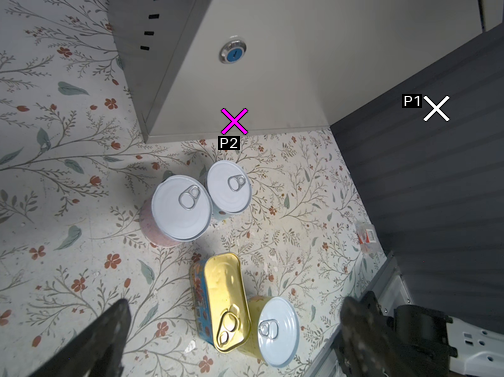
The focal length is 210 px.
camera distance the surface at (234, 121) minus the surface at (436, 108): -20.9 centimeters
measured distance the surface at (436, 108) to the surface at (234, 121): 53.3 centimeters
